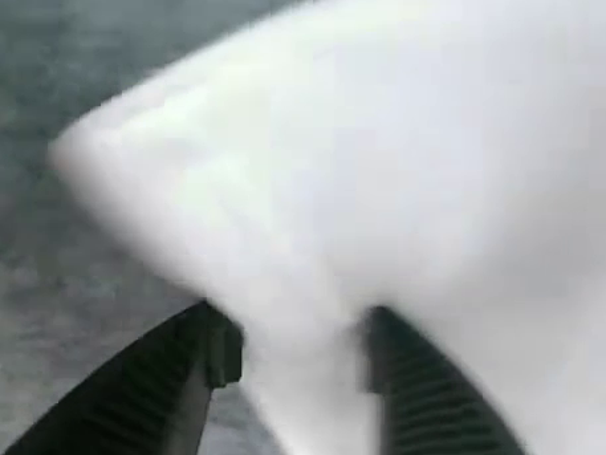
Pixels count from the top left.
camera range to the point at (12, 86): 9 cm
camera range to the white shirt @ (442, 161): 9 cm
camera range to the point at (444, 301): 11 cm
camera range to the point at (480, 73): 8 cm
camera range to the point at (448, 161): 9 cm
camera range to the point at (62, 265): 12 cm
